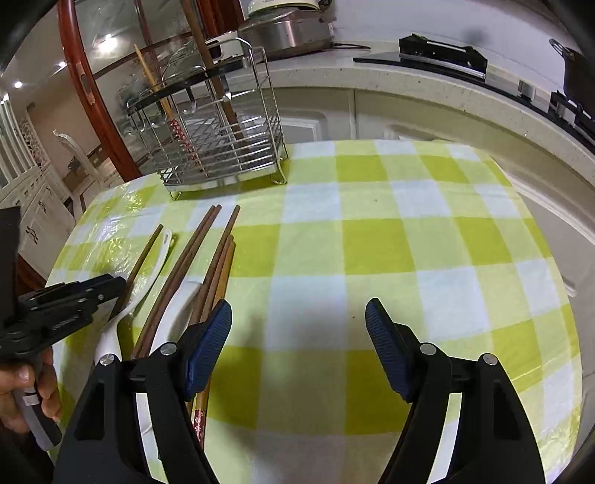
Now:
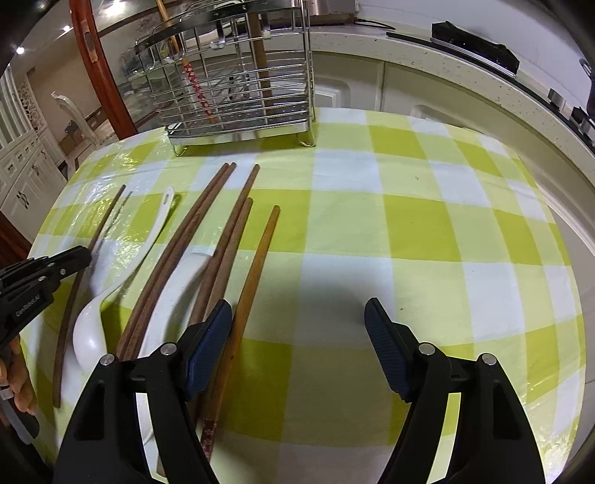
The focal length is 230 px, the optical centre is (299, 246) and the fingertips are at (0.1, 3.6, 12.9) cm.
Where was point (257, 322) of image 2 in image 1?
[237, 333]
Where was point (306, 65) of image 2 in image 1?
[266, 118]
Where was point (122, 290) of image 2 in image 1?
[133, 313]
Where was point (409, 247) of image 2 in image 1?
[364, 264]
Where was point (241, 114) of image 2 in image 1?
[221, 164]
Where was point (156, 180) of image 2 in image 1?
[157, 222]
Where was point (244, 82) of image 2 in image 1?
[219, 137]
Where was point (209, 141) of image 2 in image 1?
[198, 188]
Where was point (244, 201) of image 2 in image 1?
[227, 238]
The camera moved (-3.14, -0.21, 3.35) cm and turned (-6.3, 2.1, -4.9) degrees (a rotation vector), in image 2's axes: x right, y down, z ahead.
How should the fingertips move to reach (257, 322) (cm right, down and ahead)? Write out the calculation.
Match in image 1: (237, 333)
Lens distortion: too large to triangulate
Depth ≈ 12.4 cm
Right of the camera ≈ -2.4 cm
Down from the camera ≈ 4.3 cm
From the fingertips = (right, down, depth) - fingertips = (-2.4, 4.3, 12.4) - (0.1, 3.6, 12.9) = (-2.5, 0.7, -0.5) cm
Between the fingers? maybe
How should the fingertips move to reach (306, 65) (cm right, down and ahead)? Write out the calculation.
Match in image 1: (266, 118)
Lens distortion: too large to triangulate
Depth ≈ 13.8 cm
Right of the camera ≈ 0.6 cm
Down from the camera ≈ -14.0 cm
From the fingertips = (right, down, depth) - fingertips = (0.6, -14.0, 13.8) - (0.1, 3.6, 12.9) = (0.5, -17.6, 0.9) cm
Between the fingers? no
